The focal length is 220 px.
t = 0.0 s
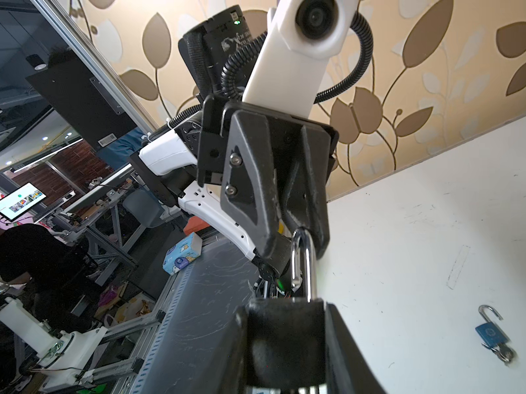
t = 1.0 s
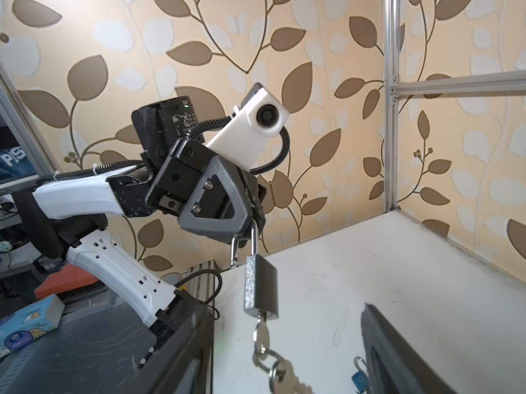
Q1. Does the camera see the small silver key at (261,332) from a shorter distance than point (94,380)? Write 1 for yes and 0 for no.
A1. 1

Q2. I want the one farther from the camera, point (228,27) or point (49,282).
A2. point (49,282)

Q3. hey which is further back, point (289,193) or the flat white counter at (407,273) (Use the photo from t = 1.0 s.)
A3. point (289,193)

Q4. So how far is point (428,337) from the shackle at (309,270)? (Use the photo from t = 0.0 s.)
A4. ~14.8 in

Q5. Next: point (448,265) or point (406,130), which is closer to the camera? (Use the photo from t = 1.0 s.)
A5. point (448,265)

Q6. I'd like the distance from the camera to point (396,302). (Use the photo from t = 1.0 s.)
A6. ~19.5 in

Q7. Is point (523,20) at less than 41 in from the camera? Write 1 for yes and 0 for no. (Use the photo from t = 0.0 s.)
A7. 1

